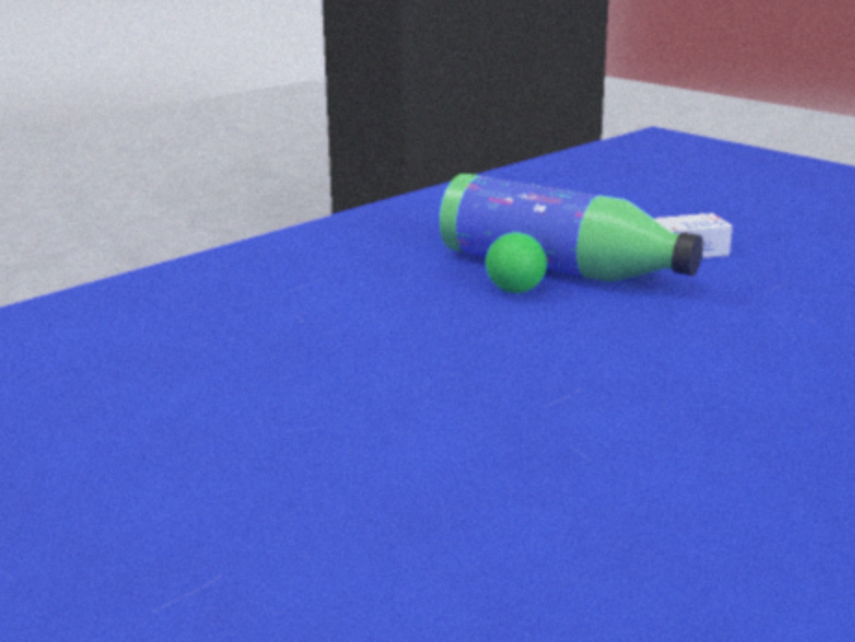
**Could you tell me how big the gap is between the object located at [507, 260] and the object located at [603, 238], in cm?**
0.5 centimeters.

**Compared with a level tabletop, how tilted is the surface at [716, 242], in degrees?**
90 degrees.

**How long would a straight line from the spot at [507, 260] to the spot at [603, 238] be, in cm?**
7.1 centimeters.

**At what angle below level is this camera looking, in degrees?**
24 degrees.

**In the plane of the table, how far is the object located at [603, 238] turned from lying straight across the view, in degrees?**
32 degrees.

